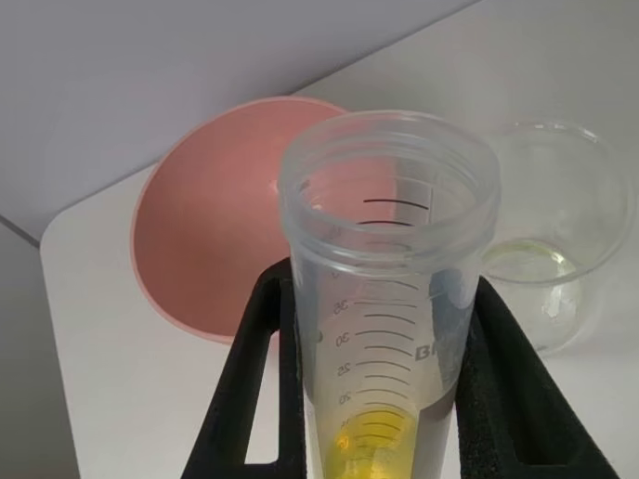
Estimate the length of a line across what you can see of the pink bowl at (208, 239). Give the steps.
Physical span: about 14.2 cm
Edges: (175, 323), (265, 98)
Apparent span = sqrt((265 - 175)^2 + (323 - 98)^2) = 242 px
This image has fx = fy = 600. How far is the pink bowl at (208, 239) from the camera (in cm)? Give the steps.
Depth = focal length * physical span / apparent span = 600 * 14.2 / 242 = 35.2 cm
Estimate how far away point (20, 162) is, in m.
0.410
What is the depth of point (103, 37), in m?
0.356
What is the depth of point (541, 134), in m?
0.385
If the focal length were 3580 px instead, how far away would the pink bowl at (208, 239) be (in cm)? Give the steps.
Depth = focal length * physical span / apparent span = 3580 * 14.2 / 242 = 210.1 cm
